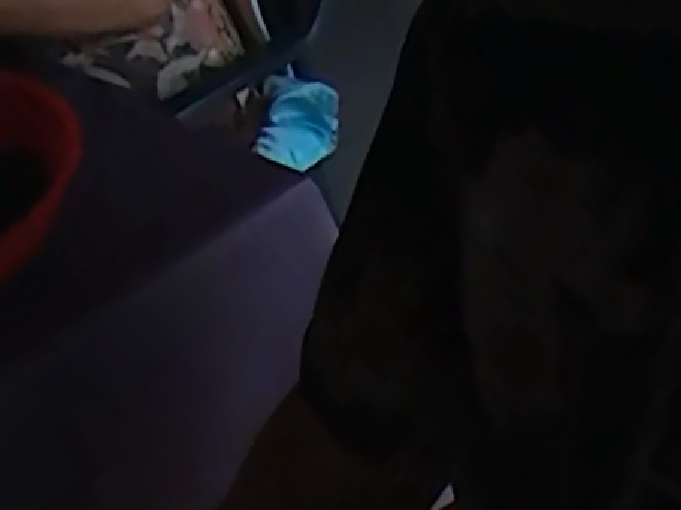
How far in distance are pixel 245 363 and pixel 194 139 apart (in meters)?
0.273

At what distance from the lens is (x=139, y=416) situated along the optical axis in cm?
70.1

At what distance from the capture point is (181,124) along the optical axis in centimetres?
90.4

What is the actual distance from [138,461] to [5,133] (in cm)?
27.1

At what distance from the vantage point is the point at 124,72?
905mm

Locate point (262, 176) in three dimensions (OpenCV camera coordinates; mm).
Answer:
(-82, -82, 1058)

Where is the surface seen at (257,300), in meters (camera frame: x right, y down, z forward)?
(-0.060, 0.033, 0.736)

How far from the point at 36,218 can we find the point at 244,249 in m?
0.158

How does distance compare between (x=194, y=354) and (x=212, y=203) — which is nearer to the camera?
(x=194, y=354)

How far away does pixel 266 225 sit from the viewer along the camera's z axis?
71.6cm

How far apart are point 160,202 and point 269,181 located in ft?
0.566

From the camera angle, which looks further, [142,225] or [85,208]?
[142,225]

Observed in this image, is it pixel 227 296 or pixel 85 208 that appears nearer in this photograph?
pixel 227 296

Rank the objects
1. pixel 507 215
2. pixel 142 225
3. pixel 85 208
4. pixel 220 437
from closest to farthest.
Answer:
pixel 507 215 < pixel 220 437 < pixel 85 208 < pixel 142 225

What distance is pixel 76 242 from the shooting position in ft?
2.732

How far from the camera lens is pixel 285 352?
76.2 centimetres

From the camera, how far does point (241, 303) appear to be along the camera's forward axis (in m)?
0.727

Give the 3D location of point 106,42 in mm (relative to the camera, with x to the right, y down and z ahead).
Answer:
(-198, -181, 862)

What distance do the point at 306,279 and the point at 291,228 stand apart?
0.144 ft

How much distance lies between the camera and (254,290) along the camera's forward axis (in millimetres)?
730

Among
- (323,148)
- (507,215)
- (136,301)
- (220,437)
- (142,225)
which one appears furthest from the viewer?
(323,148)

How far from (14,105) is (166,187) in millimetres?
177

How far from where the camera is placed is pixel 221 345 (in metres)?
0.723
